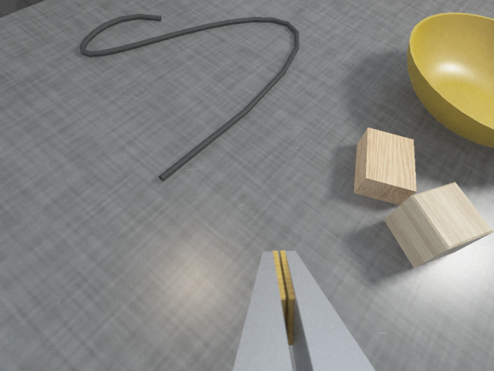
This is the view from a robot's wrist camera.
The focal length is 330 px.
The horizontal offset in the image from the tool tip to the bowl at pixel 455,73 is 24.2 centimeters right.
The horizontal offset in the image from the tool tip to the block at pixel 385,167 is 10.8 centimeters right.
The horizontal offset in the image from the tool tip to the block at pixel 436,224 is 12.3 centimeters right.
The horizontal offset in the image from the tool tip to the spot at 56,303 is 13.3 centimeters left.
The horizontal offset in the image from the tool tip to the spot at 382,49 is 16.2 centimeters right.
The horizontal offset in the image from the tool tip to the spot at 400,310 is 10.2 centimeters right.
